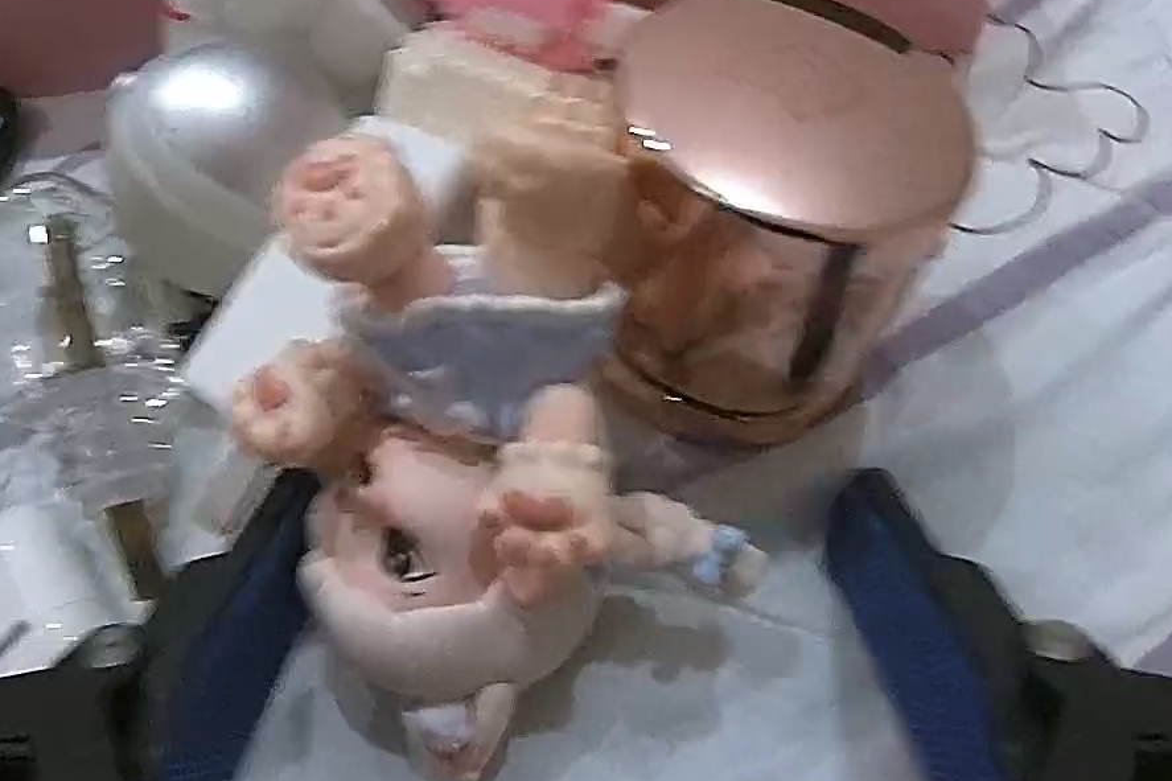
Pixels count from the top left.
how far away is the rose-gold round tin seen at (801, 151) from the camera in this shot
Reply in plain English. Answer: Along the camera's viewing axis, the rose-gold round tin seen at (801, 151) is 89 mm out.
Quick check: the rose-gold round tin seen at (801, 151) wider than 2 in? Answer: Nope
